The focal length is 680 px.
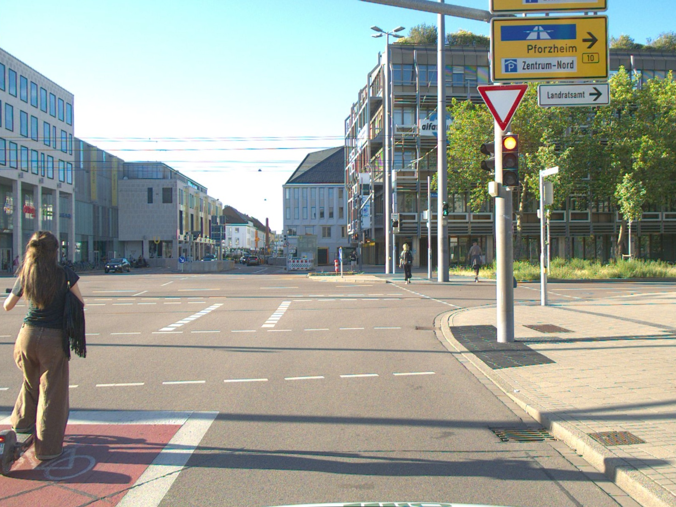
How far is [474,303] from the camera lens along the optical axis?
19.6 metres

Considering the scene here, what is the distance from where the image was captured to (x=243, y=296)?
877 inches

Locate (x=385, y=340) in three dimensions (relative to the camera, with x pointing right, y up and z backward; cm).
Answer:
(81, -140, -1151)

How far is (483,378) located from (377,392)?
1.52m

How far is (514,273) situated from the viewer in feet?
99.3

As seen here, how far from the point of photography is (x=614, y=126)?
6250cm

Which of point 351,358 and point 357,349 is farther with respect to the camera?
point 357,349

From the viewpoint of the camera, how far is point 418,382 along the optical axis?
7901mm

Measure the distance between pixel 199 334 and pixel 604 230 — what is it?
63.5 metres

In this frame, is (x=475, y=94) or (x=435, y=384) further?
(x=475, y=94)

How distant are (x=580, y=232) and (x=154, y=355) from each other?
208 feet

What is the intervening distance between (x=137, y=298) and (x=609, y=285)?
17.6 m

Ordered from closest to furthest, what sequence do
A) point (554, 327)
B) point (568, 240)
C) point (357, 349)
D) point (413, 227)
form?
1. point (357, 349)
2. point (554, 327)
3. point (413, 227)
4. point (568, 240)

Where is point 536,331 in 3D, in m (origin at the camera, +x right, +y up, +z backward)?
(3.69, -1.37, -12.56)

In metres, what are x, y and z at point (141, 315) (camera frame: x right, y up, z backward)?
(-4.57, -1.38, -16.04)

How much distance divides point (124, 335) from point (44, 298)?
24.3ft

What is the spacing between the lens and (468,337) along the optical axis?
38.9ft

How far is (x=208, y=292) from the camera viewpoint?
2454 cm

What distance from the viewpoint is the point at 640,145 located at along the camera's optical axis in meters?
54.6

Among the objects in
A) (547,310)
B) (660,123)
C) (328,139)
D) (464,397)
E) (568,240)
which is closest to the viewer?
(464,397)

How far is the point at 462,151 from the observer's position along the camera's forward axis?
5701cm

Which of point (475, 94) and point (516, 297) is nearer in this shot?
point (475, 94)

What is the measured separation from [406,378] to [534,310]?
9148mm
